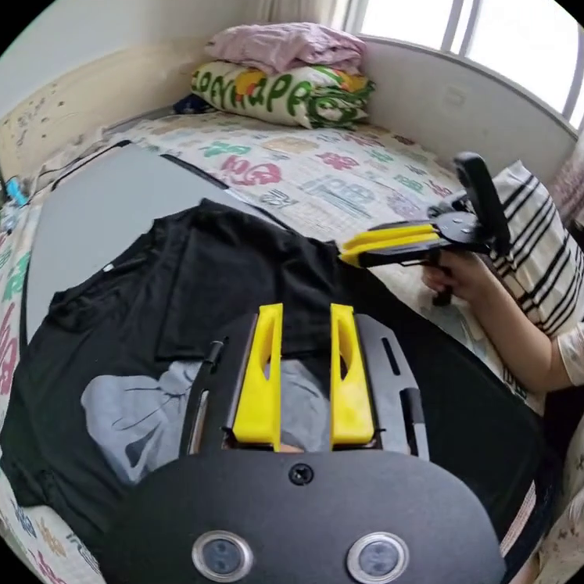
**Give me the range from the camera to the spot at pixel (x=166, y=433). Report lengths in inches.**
Roughly 9.1 inches from the viewpoint.

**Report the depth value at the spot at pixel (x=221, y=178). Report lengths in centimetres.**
Somewhere near 64.6 centimetres.

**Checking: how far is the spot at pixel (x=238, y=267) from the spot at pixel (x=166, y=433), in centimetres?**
approx 29.1 centimetres

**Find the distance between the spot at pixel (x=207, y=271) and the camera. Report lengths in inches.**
Somewhere near 15.1 inches.

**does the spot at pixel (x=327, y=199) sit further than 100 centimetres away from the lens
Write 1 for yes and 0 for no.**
0

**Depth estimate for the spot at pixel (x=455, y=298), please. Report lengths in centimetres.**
Estimated at 40.9 centimetres.

